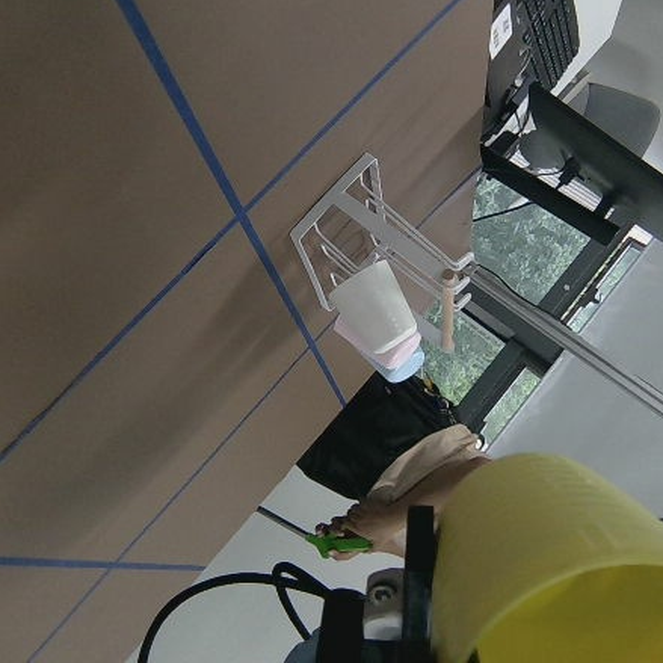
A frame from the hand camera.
| object width the white cup at <370, 301> | 3 inches |
